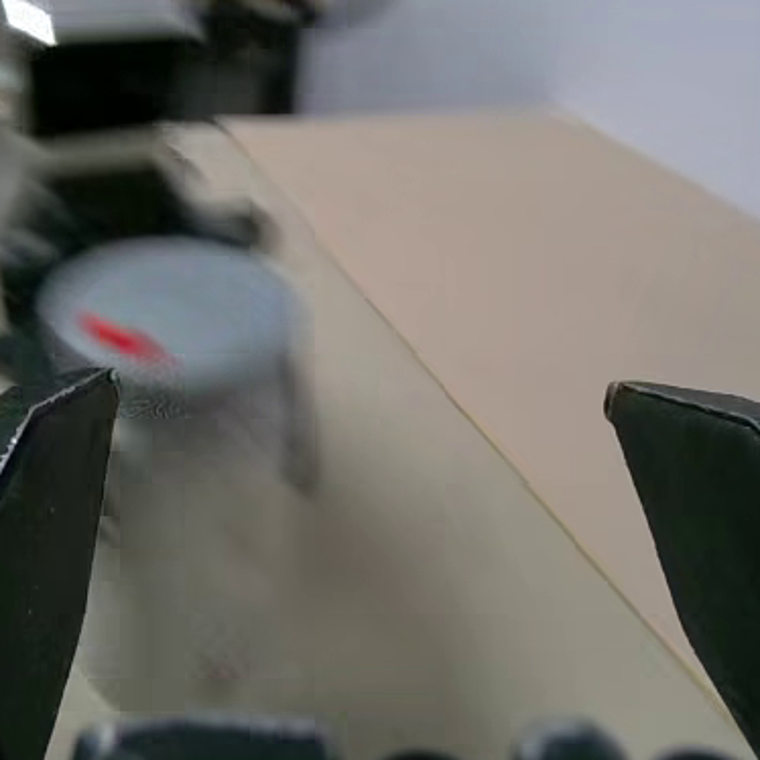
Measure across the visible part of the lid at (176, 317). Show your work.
Real size: about 5.1 cm
Edge pixels: (44, 325), (298, 310)
Size in pixels = sqrt((298 - 44)^2 + (325 - 310)^2) = 254 px
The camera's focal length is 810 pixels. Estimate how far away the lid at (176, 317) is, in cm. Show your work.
Distance = focal length * real size / size in pixels = 810 * 5.1 / 254 = 16.3 cm
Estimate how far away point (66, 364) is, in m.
0.154
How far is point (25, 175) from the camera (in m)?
0.205
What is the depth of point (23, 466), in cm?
7.0
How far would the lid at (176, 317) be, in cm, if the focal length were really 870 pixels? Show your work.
Distance = focal length * real size / size in pixels = 870 * 5.1 / 254 = 17.5 cm
